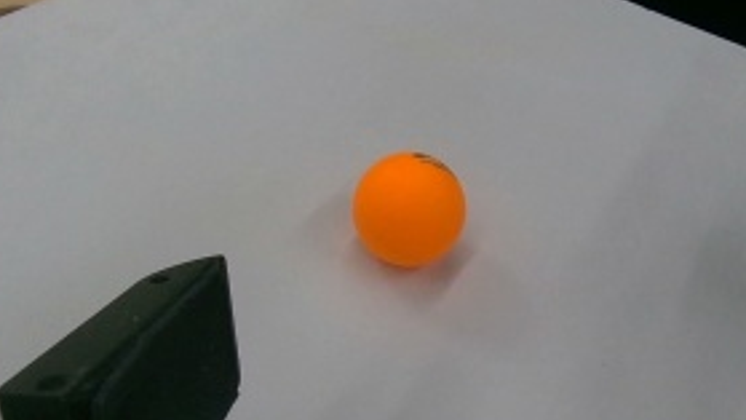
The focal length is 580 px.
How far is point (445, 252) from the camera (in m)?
0.203
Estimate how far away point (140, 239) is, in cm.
20.5
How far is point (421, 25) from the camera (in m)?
0.320
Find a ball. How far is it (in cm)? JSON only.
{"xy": [410, 207], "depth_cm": 19.2}
